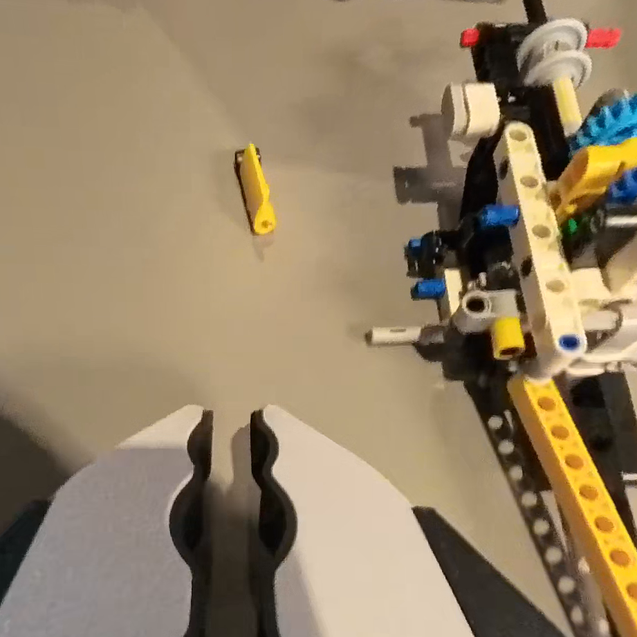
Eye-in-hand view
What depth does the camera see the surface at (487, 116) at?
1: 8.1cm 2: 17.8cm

2: 17.8cm

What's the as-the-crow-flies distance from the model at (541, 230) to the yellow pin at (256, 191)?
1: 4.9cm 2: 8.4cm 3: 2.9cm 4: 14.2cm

2: 8.4cm

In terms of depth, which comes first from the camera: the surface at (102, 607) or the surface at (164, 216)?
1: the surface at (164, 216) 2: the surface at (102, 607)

2: the surface at (102, 607)

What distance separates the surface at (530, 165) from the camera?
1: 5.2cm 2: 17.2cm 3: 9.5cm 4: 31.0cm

2: 17.2cm

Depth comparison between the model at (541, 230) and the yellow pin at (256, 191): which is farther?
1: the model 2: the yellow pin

2: the yellow pin

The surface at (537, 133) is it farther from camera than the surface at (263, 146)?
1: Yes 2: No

2: No

